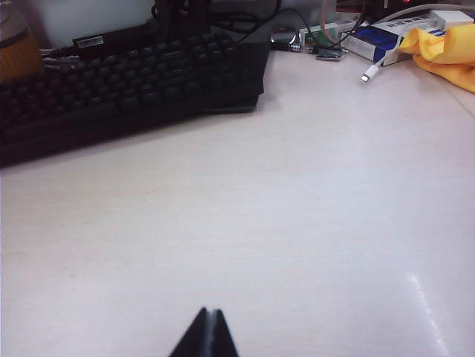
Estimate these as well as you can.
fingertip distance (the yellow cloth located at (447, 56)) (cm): 43.3
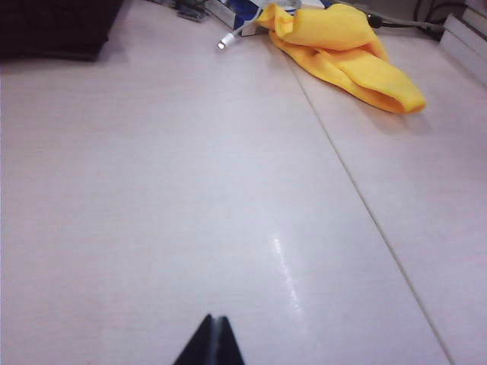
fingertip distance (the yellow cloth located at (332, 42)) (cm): 42.0
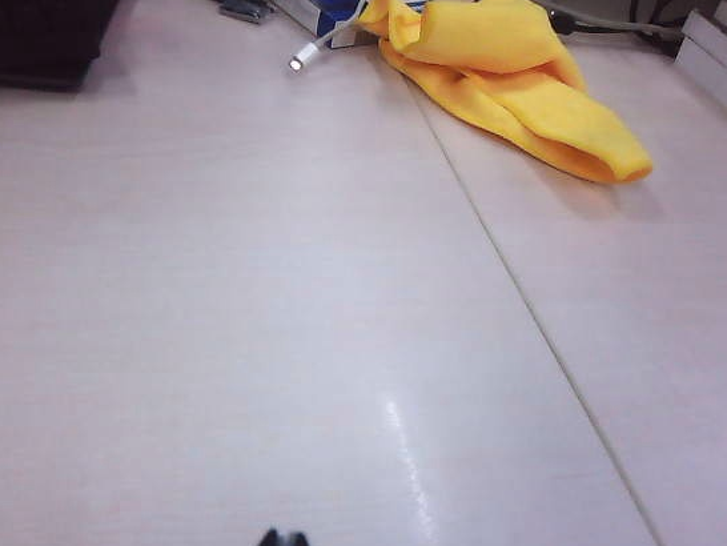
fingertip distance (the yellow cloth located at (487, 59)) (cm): 42.1
